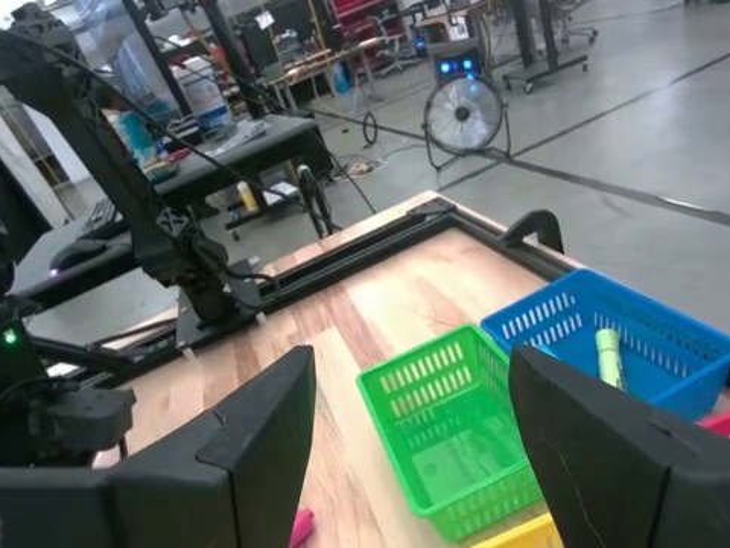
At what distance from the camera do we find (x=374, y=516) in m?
0.360

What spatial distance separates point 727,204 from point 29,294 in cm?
234.3

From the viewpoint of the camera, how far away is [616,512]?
0.068m

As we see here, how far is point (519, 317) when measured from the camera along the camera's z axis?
1.427 feet

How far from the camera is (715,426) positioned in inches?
10.67

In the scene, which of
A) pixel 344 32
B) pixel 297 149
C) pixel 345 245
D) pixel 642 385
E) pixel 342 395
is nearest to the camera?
pixel 642 385

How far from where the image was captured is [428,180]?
3.262m

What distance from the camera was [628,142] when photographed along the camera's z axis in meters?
2.739

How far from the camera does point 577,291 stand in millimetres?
442

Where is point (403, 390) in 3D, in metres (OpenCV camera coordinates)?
(0.034, 0.101, 0.427)

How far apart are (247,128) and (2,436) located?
1023 mm

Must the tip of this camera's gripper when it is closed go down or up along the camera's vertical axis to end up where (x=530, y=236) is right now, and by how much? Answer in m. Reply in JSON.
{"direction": "up", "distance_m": 0.065}

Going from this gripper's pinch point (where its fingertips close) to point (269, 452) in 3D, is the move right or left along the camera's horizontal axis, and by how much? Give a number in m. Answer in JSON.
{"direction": "left", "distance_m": 0.025}

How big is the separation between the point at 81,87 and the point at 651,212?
218.1 centimetres

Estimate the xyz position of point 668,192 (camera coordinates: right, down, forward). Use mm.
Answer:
(1341, -359, 2160)

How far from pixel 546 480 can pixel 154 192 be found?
0.603m

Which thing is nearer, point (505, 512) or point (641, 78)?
point (505, 512)

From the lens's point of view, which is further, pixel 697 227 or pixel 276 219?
pixel 276 219

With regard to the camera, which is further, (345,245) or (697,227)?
(697,227)

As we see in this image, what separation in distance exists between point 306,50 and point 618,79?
2.558 m

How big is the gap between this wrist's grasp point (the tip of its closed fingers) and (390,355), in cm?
41.6

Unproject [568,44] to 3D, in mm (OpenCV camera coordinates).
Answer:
(1855, -2089, 4472)

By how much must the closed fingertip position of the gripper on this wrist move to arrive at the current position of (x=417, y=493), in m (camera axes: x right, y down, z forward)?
(0.025, 0.129, 0.221)

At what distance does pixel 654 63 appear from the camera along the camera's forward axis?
3768mm

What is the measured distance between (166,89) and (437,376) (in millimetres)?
1192

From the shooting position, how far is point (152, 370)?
0.660 m

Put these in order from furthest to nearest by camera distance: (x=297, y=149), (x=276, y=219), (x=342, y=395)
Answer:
(x=276, y=219)
(x=297, y=149)
(x=342, y=395)
